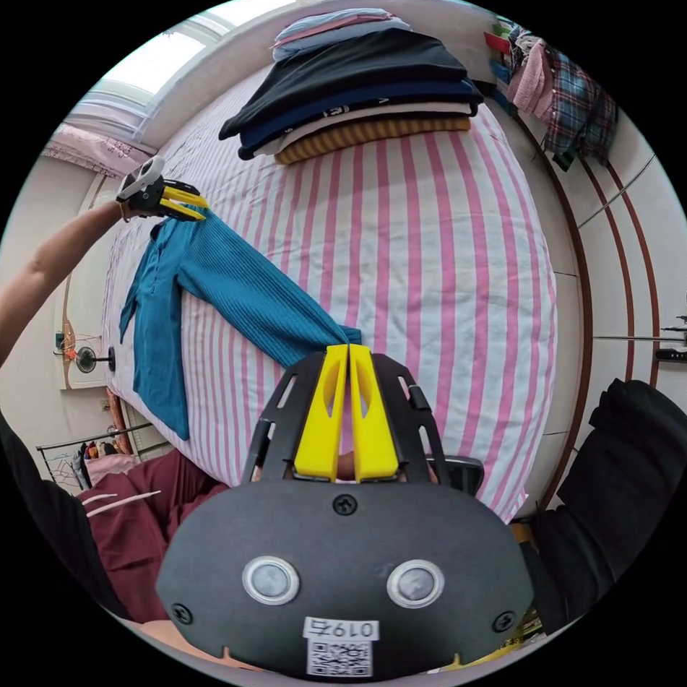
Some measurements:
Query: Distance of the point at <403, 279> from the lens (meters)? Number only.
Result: 0.205
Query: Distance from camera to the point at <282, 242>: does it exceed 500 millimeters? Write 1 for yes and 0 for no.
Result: 0
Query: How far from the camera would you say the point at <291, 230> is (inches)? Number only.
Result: 10.3
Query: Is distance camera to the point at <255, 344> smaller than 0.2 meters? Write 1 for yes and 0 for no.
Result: 0
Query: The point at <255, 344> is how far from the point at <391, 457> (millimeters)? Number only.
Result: 254
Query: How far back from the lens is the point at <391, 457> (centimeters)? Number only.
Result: 6.1
